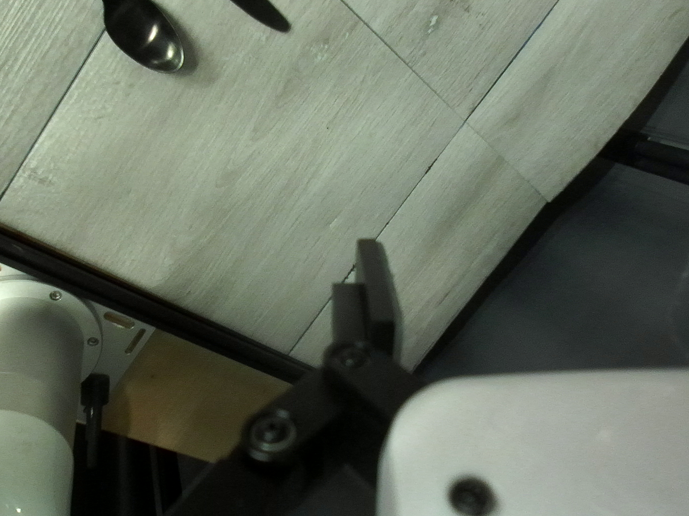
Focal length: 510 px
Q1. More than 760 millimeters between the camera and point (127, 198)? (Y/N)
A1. N

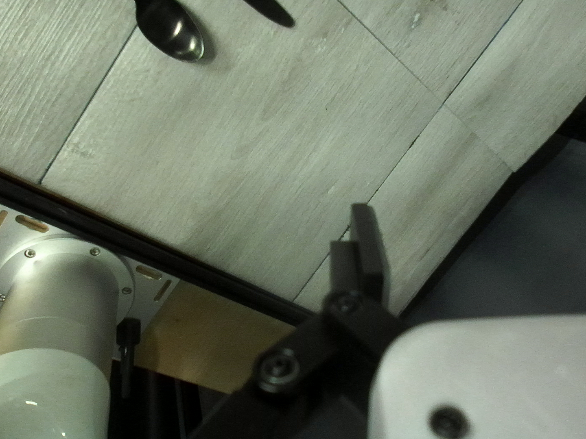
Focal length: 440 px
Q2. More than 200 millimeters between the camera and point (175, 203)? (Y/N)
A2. Y

